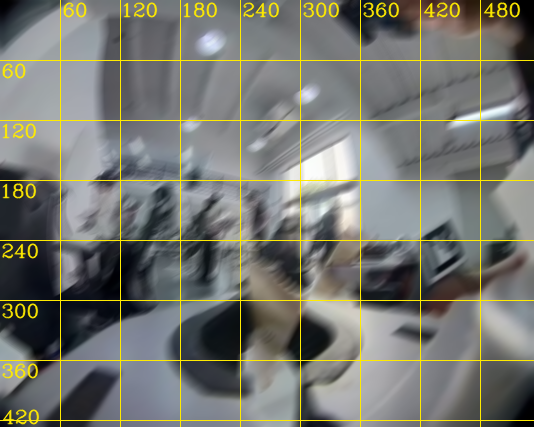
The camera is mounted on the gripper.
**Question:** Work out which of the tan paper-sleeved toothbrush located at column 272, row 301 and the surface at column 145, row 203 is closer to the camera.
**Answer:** tan paper-sleeved toothbrush located at column 272, row 301

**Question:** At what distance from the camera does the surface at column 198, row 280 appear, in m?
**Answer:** 2.34

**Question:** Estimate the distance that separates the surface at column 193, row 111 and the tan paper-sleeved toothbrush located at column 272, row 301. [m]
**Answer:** 6.98

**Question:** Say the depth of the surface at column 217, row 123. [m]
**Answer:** 5.36

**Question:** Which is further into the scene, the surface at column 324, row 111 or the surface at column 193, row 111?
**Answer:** surface at column 193, row 111

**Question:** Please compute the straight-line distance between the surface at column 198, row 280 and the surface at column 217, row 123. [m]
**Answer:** 6.03

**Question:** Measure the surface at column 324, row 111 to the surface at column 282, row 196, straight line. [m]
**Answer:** 3.58

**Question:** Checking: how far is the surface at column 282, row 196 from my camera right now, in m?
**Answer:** 5.89

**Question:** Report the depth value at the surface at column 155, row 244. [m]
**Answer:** 4.53

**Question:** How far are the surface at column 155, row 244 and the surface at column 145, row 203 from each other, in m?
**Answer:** 5.44

